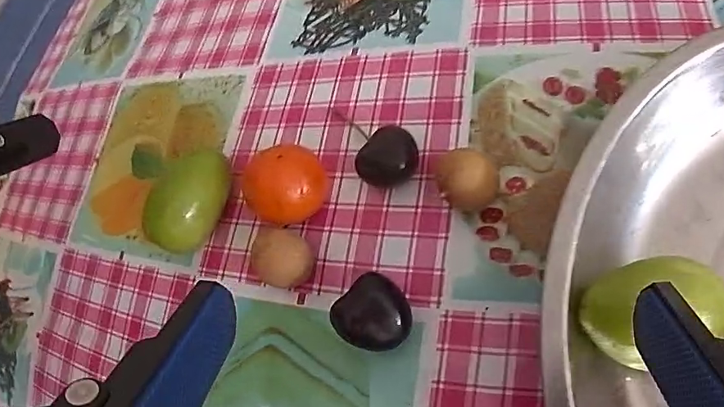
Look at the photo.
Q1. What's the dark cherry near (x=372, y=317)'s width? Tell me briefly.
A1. Around 28 millimeters, I'd say.

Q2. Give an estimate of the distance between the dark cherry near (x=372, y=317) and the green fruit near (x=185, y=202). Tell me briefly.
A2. Around 105 millimeters, point to point.

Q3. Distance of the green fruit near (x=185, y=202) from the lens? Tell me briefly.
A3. Estimated at 210 millimeters.

